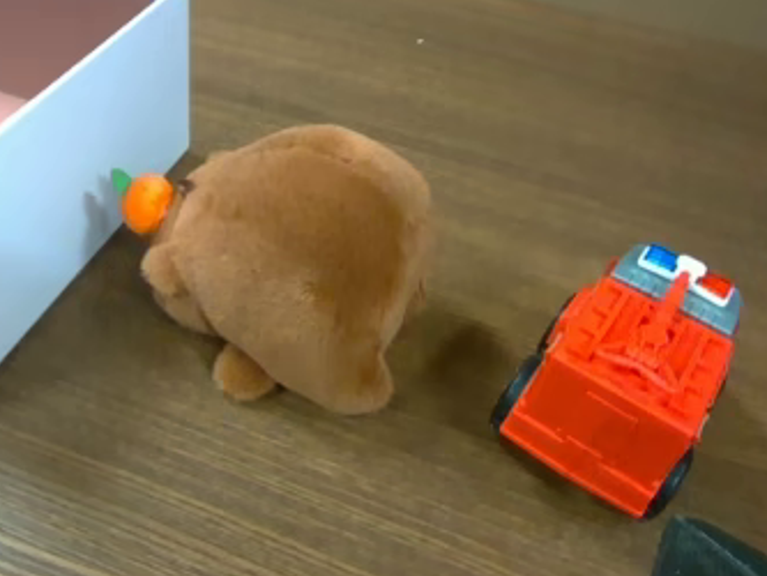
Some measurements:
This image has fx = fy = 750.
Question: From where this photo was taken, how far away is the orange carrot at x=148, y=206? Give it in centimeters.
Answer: ~28.6 cm.

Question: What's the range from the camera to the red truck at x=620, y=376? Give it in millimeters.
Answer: ~217 mm.

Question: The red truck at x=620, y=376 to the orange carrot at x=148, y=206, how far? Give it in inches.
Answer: ~6.9 in.

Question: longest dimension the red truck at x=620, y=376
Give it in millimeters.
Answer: ~83 mm.

